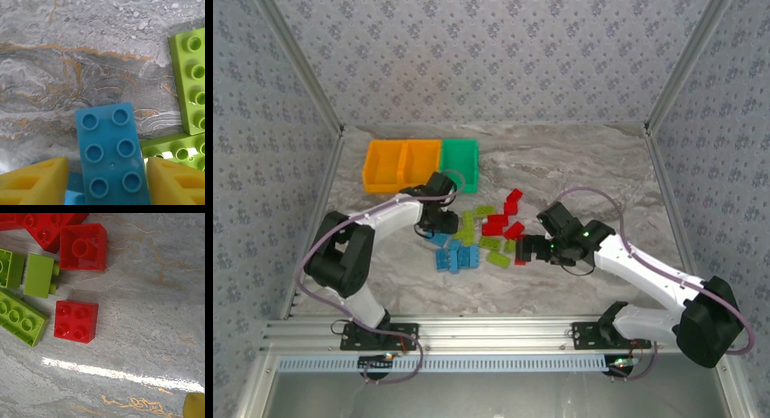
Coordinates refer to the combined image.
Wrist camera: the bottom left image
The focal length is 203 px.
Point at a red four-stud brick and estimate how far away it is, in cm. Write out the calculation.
Location: (75, 321)
Edge pixels: (54, 319), (96, 323)
Size in the image = √((96 - 54)² + (323 - 319)²) = 42 px
Real size ≈ 3.5 cm
Distance from the camera = focal length · real size / size in the image = 203 · 3.5 / 42 = 16.9 cm
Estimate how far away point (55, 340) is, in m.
0.197
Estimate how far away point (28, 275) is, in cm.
15.7
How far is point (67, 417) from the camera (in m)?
0.209
